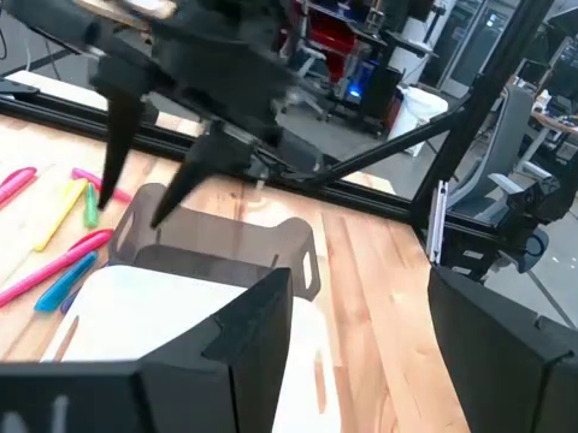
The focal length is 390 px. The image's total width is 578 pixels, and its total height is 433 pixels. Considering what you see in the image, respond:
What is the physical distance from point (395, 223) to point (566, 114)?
5.049 meters

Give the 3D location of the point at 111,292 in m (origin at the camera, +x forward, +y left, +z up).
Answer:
(0.332, 0.144, -0.063)

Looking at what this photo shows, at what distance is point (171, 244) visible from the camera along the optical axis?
0.487m

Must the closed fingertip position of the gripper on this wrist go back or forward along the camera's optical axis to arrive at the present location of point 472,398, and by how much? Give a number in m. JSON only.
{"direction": "back", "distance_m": 0.030}

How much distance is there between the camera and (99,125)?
2.160 feet

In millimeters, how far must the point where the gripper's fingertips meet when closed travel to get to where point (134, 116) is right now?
184

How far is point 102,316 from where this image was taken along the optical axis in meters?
0.335

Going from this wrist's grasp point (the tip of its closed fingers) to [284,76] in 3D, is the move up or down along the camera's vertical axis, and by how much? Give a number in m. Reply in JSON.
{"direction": "up", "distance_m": 0.092}

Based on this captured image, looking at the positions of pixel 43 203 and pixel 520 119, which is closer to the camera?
pixel 43 203

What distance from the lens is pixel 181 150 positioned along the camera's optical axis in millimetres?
669

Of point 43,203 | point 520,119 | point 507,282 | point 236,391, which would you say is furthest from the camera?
point 507,282

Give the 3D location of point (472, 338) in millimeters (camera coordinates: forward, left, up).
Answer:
(77, -38, -25)

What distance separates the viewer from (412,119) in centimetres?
343.4

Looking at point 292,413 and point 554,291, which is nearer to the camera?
point 292,413

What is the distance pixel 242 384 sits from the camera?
0.064m

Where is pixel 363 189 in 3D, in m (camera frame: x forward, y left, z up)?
(0.761, -0.147, 0.053)

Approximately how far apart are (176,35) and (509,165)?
1853 mm

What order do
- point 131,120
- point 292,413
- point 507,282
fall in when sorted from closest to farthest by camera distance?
point 131,120 < point 292,413 < point 507,282

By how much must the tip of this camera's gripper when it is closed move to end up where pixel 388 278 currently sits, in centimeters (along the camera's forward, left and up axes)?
(47.0, -13.0, -7.4)

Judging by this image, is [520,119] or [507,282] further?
[507,282]

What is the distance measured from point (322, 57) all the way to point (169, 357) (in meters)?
3.849

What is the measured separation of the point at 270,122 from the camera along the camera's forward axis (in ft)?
0.823

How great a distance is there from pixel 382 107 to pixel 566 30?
6.913 feet

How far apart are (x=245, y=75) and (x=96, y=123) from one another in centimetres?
53.0

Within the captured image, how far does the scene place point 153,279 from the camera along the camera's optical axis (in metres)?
0.336

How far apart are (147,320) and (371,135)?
12.184 feet

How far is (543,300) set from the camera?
237.1 centimetres
